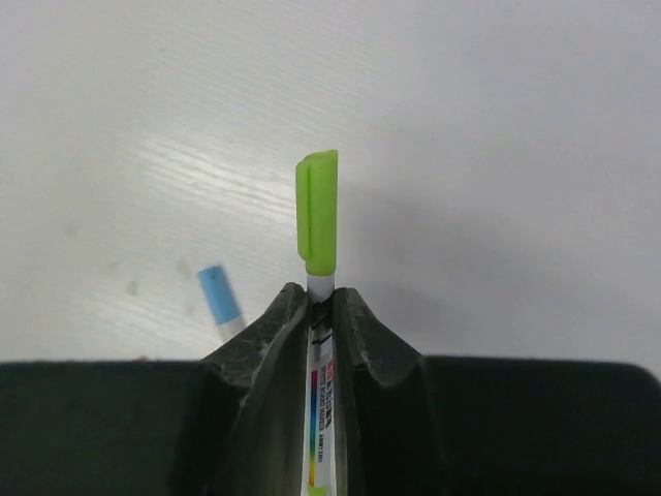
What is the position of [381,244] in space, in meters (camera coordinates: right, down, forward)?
(0.029, 0.000, 0.219)

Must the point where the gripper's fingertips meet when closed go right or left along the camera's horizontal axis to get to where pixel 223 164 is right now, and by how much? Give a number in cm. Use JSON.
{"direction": "left", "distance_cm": 5.4}

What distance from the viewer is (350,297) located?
12.5cm

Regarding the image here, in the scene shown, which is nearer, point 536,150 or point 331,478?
point 331,478

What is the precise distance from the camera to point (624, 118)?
8.45 inches

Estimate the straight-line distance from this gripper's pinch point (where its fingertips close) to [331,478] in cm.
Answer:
7.6

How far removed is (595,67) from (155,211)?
0.248 m

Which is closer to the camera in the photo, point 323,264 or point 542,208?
point 323,264

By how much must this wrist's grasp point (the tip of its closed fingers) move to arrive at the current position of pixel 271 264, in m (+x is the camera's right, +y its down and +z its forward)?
(-0.028, -0.008, 0.071)

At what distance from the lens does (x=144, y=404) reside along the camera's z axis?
0.031 meters

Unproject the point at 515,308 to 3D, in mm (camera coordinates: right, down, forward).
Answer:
(103, 35, 220)

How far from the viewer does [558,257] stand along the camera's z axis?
219 mm

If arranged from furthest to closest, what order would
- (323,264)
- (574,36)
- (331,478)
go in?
(574,36)
(331,478)
(323,264)

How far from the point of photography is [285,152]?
218mm

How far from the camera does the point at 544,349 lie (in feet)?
0.727

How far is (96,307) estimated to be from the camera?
0.223 meters

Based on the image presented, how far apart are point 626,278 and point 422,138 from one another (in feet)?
0.443

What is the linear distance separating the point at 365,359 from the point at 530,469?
0.051 metres

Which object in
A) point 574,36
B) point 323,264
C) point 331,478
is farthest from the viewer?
point 574,36

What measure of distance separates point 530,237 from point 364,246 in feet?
0.295

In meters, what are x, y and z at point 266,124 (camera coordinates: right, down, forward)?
(-0.033, -0.064, 0.217)

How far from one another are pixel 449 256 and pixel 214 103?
15.1cm

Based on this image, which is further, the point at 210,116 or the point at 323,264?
the point at 210,116

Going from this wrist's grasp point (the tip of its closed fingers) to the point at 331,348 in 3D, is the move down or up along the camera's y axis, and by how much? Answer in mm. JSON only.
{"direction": "down", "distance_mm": 18}

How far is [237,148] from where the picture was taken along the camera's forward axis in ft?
0.714

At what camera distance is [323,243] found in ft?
0.441

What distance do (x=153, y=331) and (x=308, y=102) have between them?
0.151 m
